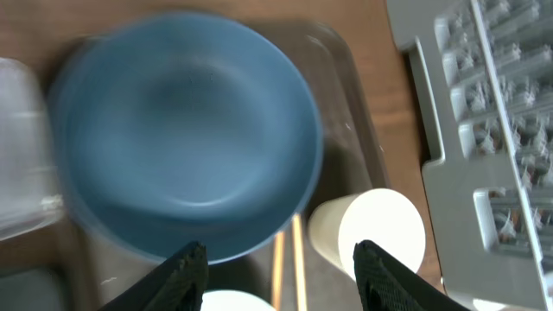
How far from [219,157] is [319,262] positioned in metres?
0.14

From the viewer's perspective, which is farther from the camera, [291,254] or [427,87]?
[427,87]

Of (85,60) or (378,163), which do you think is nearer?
(85,60)

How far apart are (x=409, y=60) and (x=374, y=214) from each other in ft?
0.81

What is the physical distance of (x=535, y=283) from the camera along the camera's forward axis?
0.24 metres

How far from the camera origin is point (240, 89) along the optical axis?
0.28m

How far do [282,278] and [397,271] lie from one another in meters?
0.22

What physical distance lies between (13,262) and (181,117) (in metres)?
0.17

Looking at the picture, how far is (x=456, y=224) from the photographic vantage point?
12.04 inches

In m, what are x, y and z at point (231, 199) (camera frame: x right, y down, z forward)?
(-0.045, 0.041, 0.265)

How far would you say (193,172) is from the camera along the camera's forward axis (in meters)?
0.26

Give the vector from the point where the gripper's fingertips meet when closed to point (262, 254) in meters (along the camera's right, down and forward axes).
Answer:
(-0.015, 0.060, 0.171)

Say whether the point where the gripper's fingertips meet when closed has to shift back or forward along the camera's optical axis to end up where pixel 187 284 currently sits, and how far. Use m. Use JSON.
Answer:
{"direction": "back", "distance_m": 0.017}

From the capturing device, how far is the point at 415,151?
346mm

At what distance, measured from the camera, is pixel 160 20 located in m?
0.22

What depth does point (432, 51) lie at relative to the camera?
0.32m

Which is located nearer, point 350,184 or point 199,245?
point 199,245

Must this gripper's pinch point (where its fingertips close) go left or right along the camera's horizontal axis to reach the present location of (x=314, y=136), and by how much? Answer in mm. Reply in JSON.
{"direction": "right", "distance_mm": 32}

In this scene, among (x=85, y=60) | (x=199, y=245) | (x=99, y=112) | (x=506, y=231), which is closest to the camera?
(x=199, y=245)

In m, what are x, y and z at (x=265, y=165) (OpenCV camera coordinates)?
(-0.013, 0.009, 0.278)

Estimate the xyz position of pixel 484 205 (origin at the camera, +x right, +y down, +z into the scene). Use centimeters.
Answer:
(21.0, 5.0, 28.4)

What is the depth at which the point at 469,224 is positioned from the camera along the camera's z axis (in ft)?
0.96

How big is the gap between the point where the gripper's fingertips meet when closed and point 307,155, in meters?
0.16

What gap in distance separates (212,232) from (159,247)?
0.149 feet

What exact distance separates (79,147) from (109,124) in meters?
0.03

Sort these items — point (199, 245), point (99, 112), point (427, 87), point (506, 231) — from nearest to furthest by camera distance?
point (199, 245), point (99, 112), point (506, 231), point (427, 87)

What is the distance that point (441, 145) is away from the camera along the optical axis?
314 mm
